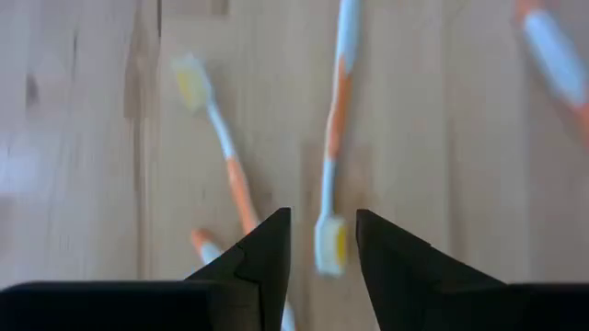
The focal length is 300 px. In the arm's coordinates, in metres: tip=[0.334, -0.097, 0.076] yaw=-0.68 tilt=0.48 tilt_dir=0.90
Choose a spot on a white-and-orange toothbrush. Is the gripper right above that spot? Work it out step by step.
White-and-orange toothbrush: pixel (329, 234)
Where the gripper would land: (315, 215)
Offset right in the image ≈ 0.007 m
Offset up in the image ≈ -0.011 m
Image right, in the arm's axes = (cos(yaw), sin(yaw)) = (cos(-0.68), sin(-0.68)) = (0.778, -0.629)
Image up, in the arm's axes = (-sin(yaw), cos(yaw)) = (0.629, 0.778)
Move = offset right × image right + offset up × image up = 0.007 × (0.778, -0.629) + (-0.011) × (0.629, 0.778) = (-0.001, -0.013) m
Goal = tip + move = (0.334, -0.097) + (-0.001, -0.013) = (0.333, -0.110) m
Length of the move = √((-0.001)² + (-0.013)²) = 0.013 m
Lined up (within 0.02 m)? 0.013 < 0.02, so yes
